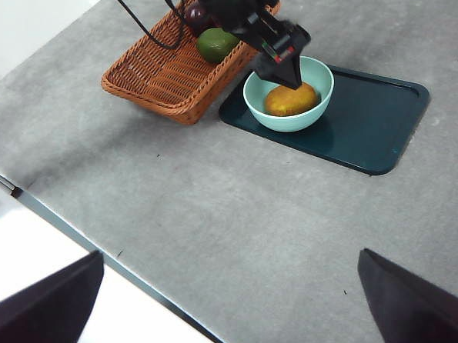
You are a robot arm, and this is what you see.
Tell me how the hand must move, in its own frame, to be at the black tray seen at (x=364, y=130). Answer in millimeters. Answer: 178 millimeters to the right, then 37 millimeters down, then 351 millimeters forward
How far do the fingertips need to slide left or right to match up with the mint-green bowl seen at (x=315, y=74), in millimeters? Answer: 118 millimeters to the right
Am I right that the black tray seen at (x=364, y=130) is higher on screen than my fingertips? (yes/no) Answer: yes
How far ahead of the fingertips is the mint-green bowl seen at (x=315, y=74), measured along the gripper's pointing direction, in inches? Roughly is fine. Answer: 16 inches
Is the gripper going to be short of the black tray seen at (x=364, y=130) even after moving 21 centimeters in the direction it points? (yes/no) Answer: yes
